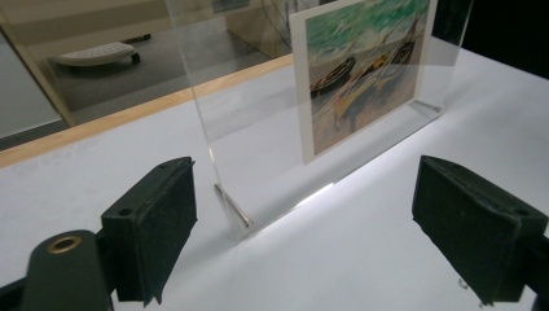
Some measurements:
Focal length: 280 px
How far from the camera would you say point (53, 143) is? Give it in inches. 14.4 in
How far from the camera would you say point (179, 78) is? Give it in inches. 62.0 in
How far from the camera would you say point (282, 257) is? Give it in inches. 9.8 in
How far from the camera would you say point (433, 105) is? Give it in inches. 14.7 in
